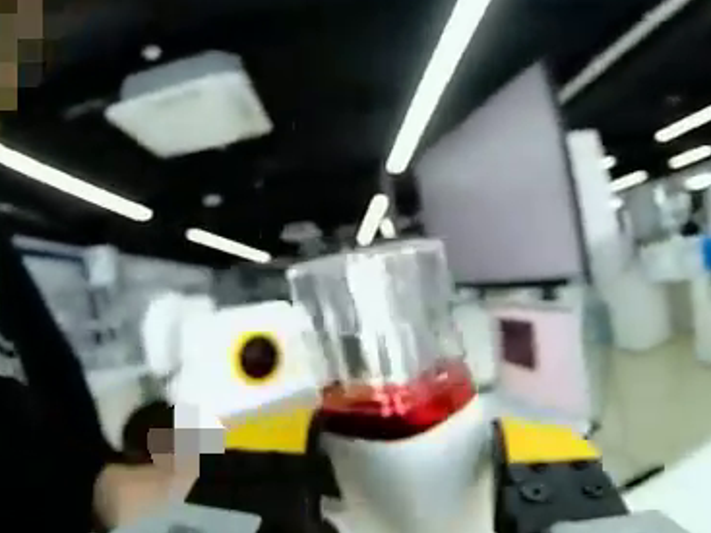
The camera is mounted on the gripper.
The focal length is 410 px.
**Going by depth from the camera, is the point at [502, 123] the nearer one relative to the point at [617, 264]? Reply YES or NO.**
YES.

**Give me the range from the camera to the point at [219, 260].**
The camera is 17.7 ft from the point at [219, 260].

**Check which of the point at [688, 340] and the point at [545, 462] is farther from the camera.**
The point at [688, 340] is more distant.

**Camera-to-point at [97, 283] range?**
It's about 15.1 ft away.

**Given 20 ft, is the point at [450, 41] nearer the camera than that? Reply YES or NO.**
YES.

